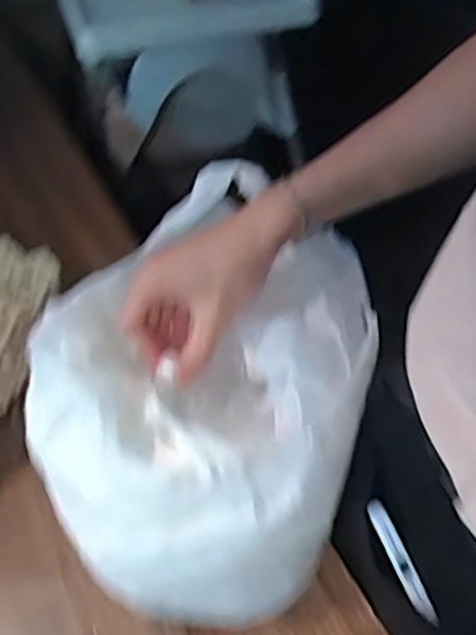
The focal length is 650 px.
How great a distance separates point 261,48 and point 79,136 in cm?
51.6

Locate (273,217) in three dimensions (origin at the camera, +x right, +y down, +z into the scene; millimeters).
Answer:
(26, -71, 457)

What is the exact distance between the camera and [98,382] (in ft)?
1.449

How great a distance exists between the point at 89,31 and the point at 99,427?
774 mm

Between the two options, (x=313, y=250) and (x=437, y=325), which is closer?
(x=437, y=325)

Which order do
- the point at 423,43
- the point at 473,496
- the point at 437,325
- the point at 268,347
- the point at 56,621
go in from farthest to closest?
the point at 423,43
the point at 56,621
the point at 268,347
the point at 437,325
the point at 473,496

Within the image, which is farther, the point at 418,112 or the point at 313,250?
the point at 313,250

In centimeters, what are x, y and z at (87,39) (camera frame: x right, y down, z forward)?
(-23.4, -43.3, 99.2)

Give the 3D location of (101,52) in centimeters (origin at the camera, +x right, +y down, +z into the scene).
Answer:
(-22.0, -42.9, 103.3)

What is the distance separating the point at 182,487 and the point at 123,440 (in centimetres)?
4.8

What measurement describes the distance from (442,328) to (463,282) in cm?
2.4

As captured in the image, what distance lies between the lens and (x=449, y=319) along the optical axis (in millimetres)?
304

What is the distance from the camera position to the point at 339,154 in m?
0.459

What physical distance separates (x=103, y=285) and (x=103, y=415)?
13.0 cm

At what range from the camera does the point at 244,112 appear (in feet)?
4.252

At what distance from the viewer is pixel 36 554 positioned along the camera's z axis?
0.577m

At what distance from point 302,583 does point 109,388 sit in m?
0.214

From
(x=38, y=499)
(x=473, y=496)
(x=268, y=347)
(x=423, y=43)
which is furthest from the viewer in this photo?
(x=423, y=43)

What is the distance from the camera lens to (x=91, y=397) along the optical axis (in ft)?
1.414

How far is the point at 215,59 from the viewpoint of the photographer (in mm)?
1093

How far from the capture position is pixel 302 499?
1.419 ft

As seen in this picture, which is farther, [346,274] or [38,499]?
[38,499]

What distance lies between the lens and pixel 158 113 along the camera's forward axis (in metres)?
1.145
